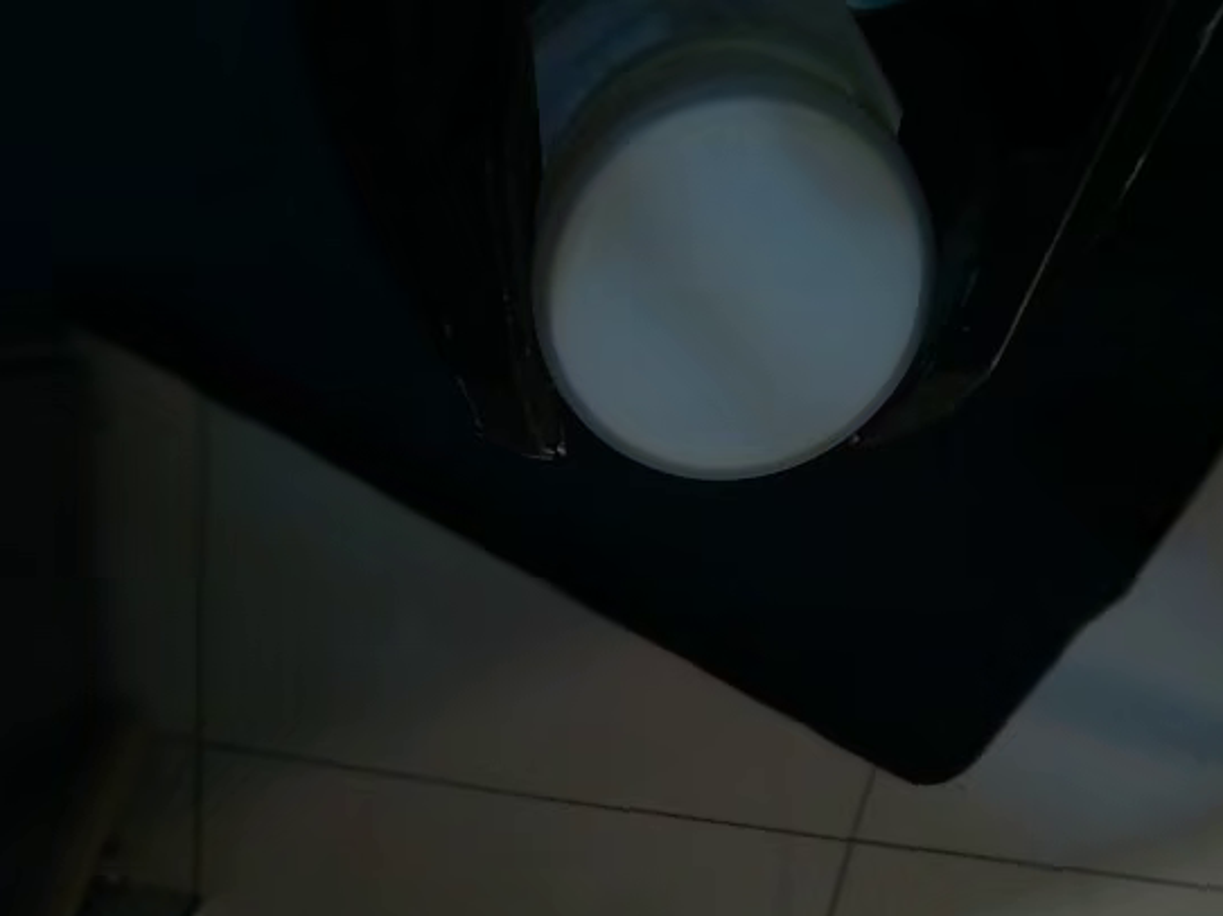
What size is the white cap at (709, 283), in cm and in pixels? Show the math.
Actual span: about 3.0 cm
Endpoints: (538, 283), (926, 283)
Span in the image = 926 - 538 = 388 px
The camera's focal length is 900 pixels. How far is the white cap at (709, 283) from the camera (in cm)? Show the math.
Distance = focal length * actual span / span in the image = 900 * 3.0 / 388 = 7.0 cm
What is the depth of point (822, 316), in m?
0.071
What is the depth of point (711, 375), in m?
0.075
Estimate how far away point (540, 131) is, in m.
0.073
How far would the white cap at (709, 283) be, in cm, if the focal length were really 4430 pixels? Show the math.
Distance = focal length * actual span / span in the image = 4430 * 3.0 / 388 = 34.3 cm
